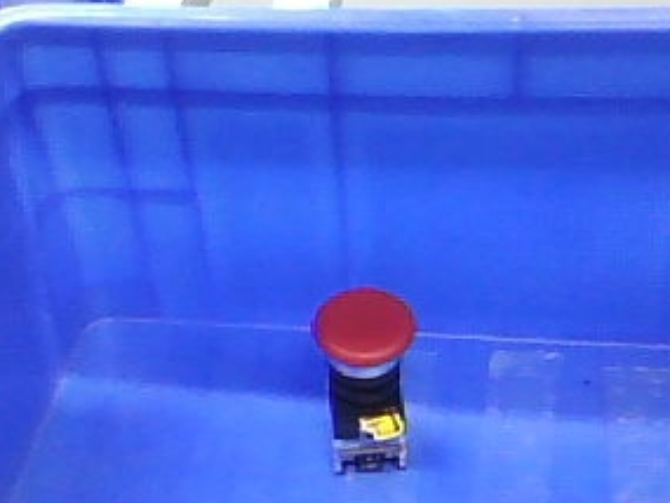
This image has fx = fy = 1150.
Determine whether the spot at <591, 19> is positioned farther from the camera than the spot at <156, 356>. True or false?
False
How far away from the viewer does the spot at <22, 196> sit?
The estimated depth of the spot at <22, 196> from the camera is 483 millimeters.
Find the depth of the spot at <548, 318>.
The spot at <548, 318> lies at roughly 514 millimeters from the camera.
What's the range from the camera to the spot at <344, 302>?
The spot at <344, 302> is at a depth of 446 millimeters.
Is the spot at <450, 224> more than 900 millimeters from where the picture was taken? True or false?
False
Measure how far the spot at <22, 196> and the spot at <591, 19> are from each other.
The segment joining the spot at <22, 196> and the spot at <591, 19> has a length of 236 millimeters.
